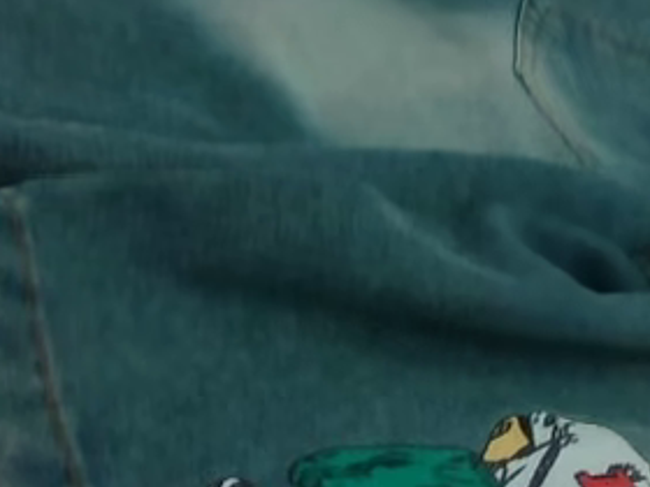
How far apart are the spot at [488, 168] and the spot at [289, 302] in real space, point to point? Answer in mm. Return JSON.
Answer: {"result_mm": 82}
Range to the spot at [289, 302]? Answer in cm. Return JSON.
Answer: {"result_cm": 30.7}
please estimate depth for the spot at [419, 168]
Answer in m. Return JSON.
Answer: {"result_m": 0.349}
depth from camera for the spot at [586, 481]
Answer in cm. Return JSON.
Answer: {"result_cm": 32.1}
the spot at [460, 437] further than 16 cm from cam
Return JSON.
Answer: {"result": true}
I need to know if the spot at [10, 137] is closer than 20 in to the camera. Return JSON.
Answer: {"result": true}
